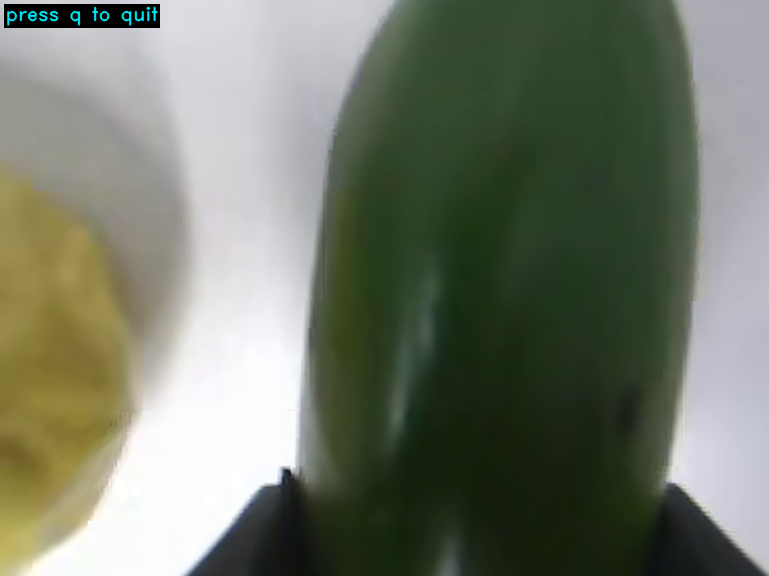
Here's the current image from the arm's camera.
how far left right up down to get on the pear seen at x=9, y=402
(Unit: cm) left by 5.6, up by 2.5
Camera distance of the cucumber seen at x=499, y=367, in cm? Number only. 9.0
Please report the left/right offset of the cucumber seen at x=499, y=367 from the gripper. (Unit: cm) right by 0.3
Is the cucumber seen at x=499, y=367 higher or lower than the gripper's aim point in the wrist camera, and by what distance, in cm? up by 3.4
